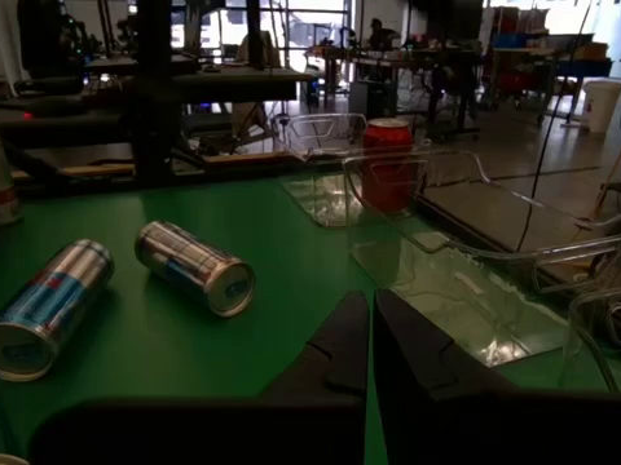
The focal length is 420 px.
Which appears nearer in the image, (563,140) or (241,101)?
(241,101)

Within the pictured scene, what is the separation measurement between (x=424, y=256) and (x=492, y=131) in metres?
4.840

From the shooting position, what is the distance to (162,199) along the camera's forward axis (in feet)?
2.158

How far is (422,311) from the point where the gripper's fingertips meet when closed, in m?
0.292

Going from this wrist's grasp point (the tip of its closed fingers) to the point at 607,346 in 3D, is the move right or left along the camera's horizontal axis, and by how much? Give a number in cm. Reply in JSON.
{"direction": "right", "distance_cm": 23.0}

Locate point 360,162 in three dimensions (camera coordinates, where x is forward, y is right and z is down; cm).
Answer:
(55.6, 6.7, -9.4)

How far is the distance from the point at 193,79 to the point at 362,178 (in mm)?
634

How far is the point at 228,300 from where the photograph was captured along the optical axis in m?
0.375

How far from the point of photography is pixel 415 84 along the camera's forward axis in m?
4.341

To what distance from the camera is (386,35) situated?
13.579ft

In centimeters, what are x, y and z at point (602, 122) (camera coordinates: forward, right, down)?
(415.1, 295.8, -112.2)

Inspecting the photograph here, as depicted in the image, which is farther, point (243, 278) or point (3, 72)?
point (3, 72)

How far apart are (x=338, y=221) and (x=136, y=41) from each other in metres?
0.398

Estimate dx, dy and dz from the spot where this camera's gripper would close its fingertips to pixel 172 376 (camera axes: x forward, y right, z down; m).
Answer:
(0.198, -0.114, 0.087)

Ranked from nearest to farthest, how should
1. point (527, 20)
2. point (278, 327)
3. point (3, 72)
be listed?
point (278, 327) < point (3, 72) < point (527, 20)

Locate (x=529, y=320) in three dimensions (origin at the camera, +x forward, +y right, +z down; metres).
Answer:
(0.366, 0.195, 0.079)

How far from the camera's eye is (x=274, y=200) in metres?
0.653

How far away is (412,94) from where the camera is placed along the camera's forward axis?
14.551ft

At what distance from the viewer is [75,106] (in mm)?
986

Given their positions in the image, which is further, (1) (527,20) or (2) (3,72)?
(1) (527,20)

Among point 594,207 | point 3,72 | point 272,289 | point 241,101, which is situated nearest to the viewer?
point 272,289

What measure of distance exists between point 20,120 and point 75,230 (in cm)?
52.7

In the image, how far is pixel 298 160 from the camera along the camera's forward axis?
81.8 centimetres

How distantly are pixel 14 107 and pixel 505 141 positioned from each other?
4.379 metres

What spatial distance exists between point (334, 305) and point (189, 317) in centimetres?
13.2

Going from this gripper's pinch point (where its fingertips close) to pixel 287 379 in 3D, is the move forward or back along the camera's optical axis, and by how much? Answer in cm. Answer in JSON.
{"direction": "back", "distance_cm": 4.8}

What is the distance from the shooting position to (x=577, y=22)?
13.076 feet
